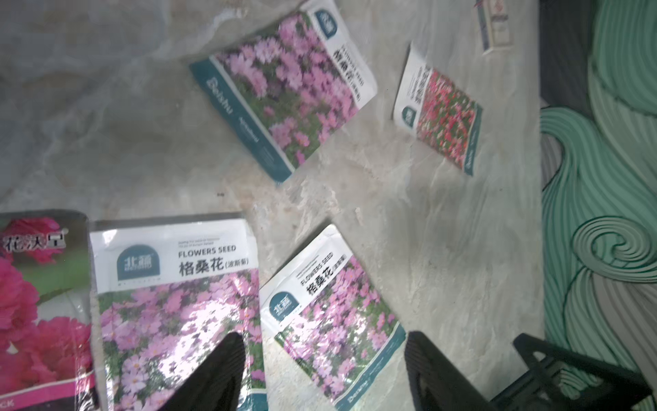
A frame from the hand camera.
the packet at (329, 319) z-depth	10 inches
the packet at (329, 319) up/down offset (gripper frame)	5 inches down
